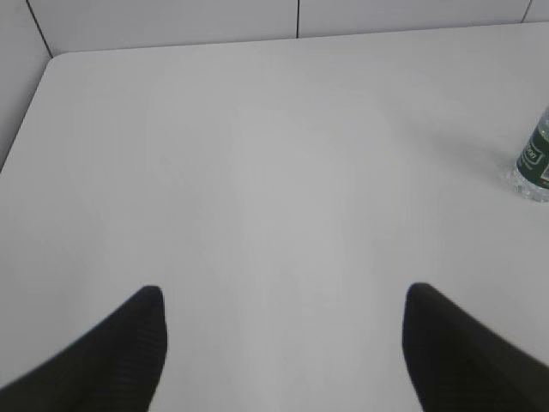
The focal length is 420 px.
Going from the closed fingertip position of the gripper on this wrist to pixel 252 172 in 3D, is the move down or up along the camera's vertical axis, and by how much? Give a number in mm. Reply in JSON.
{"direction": "up", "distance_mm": 59}

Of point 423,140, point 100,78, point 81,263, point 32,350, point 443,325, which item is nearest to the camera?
point 443,325

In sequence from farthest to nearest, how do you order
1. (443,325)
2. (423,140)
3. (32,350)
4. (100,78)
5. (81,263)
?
(100,78) → (423,140) → (81,263) → (32,350) → (443,325)

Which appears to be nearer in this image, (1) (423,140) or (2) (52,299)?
(2) (52,299)

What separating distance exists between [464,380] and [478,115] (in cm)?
55.6

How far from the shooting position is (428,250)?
428 millimetres

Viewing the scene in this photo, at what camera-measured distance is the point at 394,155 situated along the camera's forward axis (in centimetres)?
51.9

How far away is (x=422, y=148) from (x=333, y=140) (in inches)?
4.35

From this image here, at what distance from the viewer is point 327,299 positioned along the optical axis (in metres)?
0.391

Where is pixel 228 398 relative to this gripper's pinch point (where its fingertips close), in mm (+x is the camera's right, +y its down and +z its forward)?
(-39, 127, 215)

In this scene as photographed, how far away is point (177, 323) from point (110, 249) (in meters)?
0.112

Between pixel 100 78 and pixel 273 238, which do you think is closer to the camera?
pixel 273 238

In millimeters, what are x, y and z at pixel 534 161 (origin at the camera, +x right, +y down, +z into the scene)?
(272, -32, 445)

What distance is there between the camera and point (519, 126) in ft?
1.821

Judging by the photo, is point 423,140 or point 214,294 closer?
point 214,294

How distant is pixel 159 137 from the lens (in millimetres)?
538

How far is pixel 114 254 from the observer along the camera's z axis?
0.423 meters

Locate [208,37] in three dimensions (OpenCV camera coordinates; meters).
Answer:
(-0.105, -0.247, 0.678)

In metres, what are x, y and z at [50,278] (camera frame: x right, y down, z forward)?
(-0.214, 0.082, 0.406)

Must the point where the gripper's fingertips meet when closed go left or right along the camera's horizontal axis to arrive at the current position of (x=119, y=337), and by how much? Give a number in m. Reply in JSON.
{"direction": "left", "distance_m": 0.035}

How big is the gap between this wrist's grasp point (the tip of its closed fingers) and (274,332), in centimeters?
26.5

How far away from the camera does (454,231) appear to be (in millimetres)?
443

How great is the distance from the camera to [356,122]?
0.560m

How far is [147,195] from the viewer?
47.5 cm

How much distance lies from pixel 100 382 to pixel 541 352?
15.55 inches

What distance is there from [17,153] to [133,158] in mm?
142

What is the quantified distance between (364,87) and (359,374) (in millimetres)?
405
